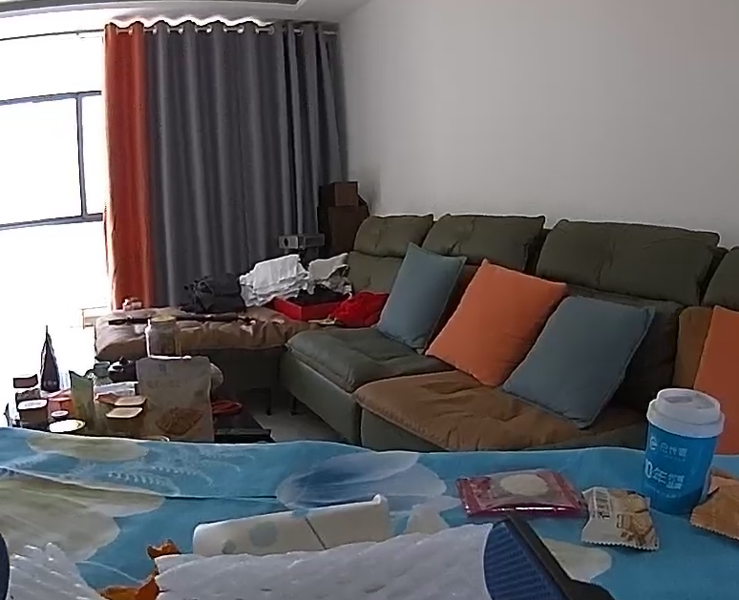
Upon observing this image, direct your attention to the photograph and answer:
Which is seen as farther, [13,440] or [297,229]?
[297,229]

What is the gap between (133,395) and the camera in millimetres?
1155

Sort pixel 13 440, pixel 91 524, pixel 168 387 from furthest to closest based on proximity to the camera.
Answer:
pixel 168 387, pixel 13 440, pixel 91 524

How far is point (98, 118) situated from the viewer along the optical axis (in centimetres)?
353.9

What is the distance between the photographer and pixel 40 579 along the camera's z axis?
5.59 inches

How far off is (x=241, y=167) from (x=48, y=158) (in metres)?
1.319

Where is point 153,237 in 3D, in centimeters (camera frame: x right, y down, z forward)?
(-135.5, -42.0, 354.9)

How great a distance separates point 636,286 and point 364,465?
1.454 metres

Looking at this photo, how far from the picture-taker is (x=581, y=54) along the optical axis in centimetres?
200.7

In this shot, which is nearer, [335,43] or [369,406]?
[369,406]

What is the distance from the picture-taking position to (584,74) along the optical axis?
201.1 cm

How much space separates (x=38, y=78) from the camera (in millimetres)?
3324

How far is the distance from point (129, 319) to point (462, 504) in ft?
8.992

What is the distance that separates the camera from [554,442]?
51.44 inches

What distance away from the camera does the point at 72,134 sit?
11.479 feet

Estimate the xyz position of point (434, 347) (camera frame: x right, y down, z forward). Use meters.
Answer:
(0.238, 0.168, 2.122)

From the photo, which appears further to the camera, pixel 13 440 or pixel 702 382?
pixel 702 382

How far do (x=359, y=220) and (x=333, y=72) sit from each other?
3.819 ft

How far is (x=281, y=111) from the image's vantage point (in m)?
3.837

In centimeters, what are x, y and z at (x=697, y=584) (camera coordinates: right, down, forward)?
(19.5, 14.8, 26.7)

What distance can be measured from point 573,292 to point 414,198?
1623 millimetres

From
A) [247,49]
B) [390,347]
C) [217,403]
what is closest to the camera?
[217,403]

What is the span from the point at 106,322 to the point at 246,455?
103.85 inches
